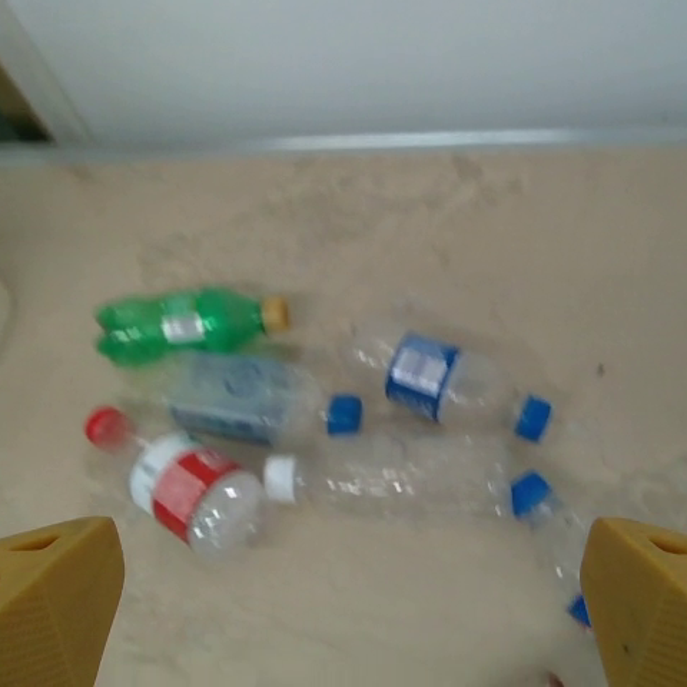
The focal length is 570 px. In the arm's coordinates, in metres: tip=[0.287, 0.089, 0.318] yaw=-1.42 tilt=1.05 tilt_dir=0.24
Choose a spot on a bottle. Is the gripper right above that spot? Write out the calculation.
Bottle: pixel (189, 487)
Spot straight below the gripper: (427, 662)
Error right in the image ≈ -0.143 m
Error up in the image ≈ 0.093 m
Image right, in the arm's axes = (cos(yaw), sin(yaw)) = (cos(-1.42), sin(-1.42)) = (0.150, -0.989)
Image up, in the arm's axes = (-sin(yaw), cos(yaw)) = (0.989, 0.150)
Move = error right × image right + error up × image up = -0.143 × (0.150, -0.989) + 0.093 × (0.989, 0.150) = (0.071, 0.155) m
Goal = tip + move = (0.287, 0.089) + (0.071, 0.155) = (0.358, 0.244) m
Distance to move = √(0.071² + 0.155²) = 0.170 m
Lined up (within 0.02 m)? 0.170 ≥ 0.02, so no
